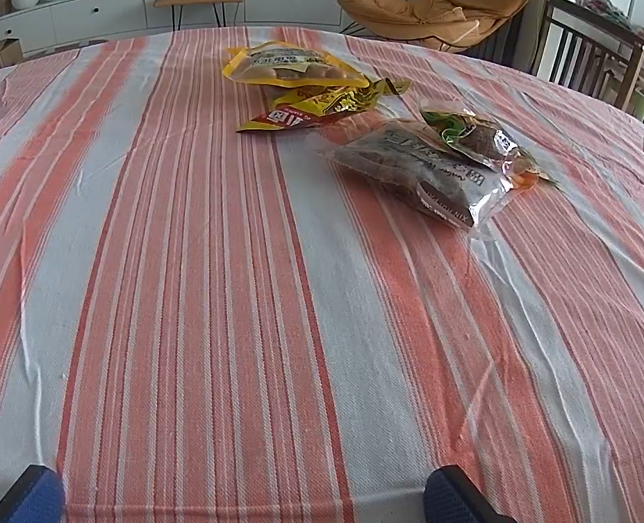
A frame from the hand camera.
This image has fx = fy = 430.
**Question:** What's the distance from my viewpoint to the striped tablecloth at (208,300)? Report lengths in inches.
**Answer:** 5.8 inches

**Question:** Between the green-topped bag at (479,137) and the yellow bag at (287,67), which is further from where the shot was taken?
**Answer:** The yellow bag

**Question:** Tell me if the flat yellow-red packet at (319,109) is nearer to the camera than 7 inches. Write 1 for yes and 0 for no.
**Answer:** 0

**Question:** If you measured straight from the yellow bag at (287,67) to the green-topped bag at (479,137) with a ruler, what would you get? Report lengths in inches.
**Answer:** 5.1 inches

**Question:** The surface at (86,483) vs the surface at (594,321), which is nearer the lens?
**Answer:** The surface at (86,483)

